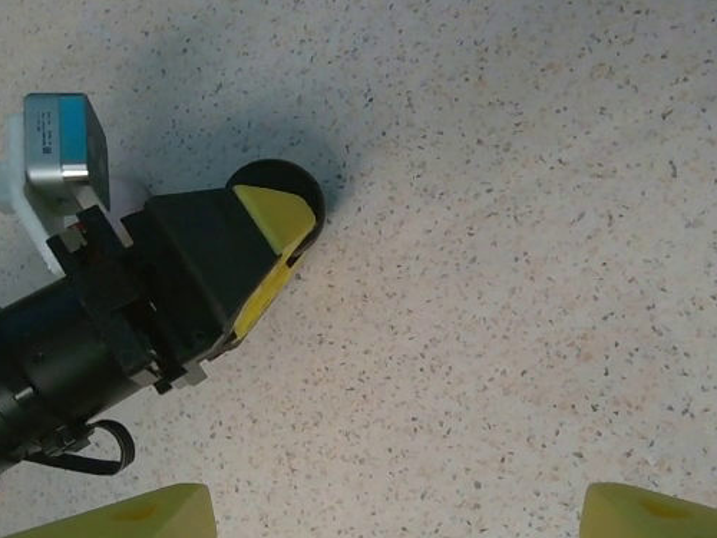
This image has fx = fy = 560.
Pixel column 638, row 303 — depth? Answer: About 23.9 cm.
Is the camera closer to pixel column 204, row 244 than to pixel column 333, row 68? True or false? Answer: True.
Is pixel column 303, row 419 in front of pixel column 545, row 210, as seen from the camera? True or false? Answer: False.
